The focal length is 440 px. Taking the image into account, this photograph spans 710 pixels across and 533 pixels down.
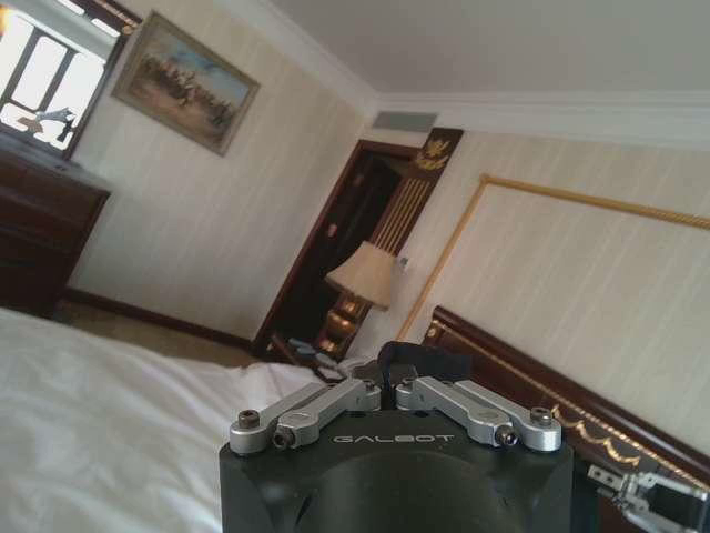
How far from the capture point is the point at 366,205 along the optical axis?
12.319 feet

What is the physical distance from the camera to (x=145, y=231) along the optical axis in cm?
313.8

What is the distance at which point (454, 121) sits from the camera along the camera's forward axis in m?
2.94

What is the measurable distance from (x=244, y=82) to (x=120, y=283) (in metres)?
1.72

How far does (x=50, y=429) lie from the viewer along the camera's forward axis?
2.981ft

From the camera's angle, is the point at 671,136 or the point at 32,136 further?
the point at 32,136

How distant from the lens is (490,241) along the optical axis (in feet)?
7.81

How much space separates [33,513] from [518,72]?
263.9 cm

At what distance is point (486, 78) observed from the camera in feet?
8.48

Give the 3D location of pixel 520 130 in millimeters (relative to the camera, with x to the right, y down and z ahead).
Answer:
(944, -821, 2513)

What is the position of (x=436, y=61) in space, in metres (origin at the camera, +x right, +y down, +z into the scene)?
(0.490, -1.304, 2.688)

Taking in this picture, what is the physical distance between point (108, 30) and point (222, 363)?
2326 mm

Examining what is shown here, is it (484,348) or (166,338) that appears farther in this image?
(166,338)

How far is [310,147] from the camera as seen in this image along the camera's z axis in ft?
11.78

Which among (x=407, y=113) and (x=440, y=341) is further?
(x=407, y=113)

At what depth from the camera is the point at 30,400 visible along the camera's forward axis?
959 millimetres

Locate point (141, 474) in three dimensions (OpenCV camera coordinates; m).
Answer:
(-0.458, 0.429, 0.921)

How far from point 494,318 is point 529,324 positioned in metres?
0.19

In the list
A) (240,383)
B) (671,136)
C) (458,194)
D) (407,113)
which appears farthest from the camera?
(407,113)

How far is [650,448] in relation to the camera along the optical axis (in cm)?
150.7

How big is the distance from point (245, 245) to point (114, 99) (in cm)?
135.9

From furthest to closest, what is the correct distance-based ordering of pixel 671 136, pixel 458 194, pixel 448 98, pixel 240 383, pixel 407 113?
pixel 407 113
pixel 448 98
pixel 458 194
pixel 671 136
pixel 240 383

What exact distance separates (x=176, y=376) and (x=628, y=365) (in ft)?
5.48
